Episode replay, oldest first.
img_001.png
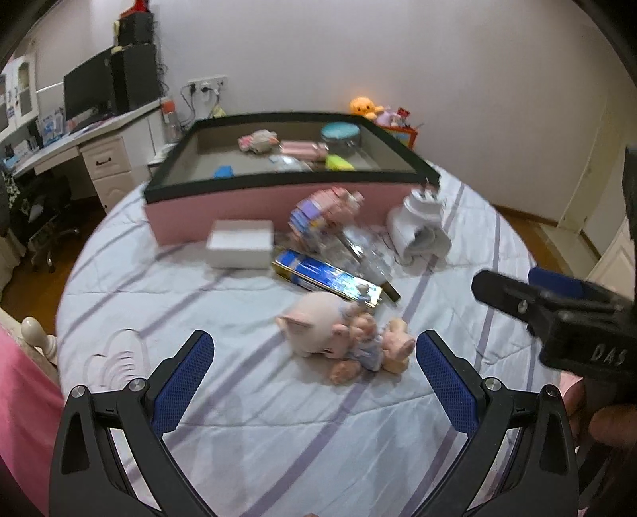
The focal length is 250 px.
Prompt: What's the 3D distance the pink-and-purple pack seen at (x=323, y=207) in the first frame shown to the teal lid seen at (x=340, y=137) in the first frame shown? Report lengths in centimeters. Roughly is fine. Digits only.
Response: 21

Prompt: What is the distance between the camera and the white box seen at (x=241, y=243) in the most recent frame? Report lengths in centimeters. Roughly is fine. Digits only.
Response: 18

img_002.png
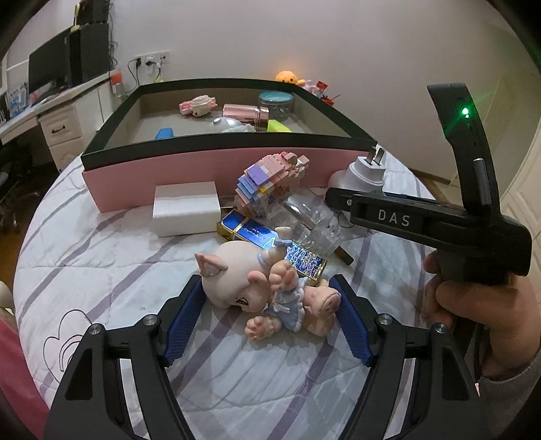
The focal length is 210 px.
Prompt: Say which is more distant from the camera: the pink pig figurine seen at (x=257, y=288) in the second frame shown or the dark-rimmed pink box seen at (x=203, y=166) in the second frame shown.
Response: dark-rimmed pink box

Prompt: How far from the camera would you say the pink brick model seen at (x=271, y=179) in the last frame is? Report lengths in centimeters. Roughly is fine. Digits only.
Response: 14

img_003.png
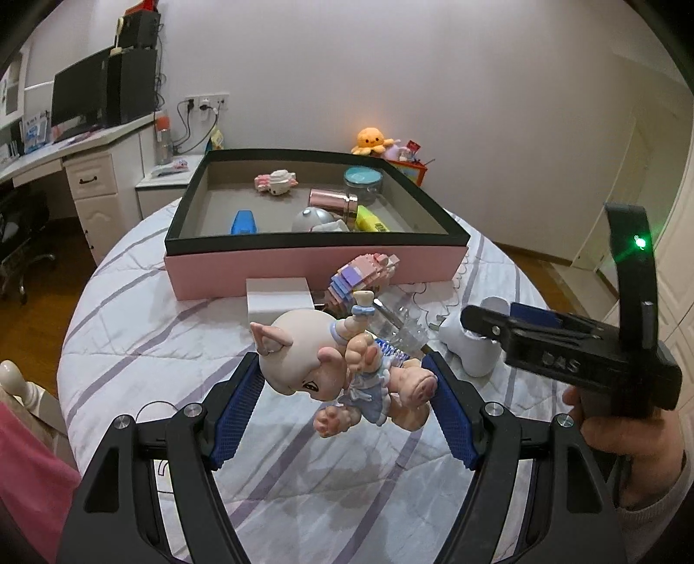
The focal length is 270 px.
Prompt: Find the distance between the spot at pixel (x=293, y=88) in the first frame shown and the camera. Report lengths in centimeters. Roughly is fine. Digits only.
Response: 110

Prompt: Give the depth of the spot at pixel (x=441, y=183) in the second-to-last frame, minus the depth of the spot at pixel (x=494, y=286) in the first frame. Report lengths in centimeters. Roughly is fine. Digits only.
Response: 196

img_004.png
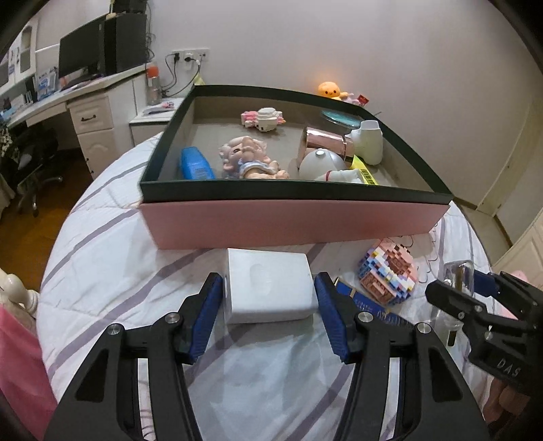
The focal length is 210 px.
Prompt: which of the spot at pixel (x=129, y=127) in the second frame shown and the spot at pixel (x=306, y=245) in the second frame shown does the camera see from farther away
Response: spot at pixel (x=129, y=127) in the second frame shown

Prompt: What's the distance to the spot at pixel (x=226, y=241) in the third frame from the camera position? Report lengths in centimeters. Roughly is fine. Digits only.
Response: 18

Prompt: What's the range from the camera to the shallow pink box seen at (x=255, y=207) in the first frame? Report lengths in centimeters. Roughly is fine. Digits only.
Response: 20

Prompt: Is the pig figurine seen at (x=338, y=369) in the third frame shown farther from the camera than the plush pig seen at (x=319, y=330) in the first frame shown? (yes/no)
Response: No.

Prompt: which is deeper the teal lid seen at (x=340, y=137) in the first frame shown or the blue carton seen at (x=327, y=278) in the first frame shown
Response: teal lid

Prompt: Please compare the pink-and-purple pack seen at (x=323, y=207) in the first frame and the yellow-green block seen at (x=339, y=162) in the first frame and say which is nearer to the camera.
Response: pink-and-purple pack

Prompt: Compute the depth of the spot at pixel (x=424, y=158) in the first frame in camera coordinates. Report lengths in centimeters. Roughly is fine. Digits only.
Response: 142

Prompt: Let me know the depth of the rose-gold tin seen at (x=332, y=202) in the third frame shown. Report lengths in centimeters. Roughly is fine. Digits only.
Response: 27

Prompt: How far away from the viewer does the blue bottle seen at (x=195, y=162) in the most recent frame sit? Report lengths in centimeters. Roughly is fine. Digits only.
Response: 17

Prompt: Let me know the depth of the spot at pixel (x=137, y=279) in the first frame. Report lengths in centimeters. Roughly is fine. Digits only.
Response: 17

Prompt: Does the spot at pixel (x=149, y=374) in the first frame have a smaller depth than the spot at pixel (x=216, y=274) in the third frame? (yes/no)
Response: Yes.

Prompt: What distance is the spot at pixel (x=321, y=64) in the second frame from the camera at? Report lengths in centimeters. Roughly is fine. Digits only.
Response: 106

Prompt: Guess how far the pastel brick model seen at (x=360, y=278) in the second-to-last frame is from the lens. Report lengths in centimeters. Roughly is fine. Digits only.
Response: 19

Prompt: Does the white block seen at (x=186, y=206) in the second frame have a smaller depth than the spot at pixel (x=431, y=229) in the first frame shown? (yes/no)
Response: Yes.

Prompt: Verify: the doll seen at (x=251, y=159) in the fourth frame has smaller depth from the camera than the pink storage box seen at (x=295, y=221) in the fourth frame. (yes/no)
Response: No.

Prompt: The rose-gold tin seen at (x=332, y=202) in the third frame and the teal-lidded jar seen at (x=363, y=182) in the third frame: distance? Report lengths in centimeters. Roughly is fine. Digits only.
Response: 11

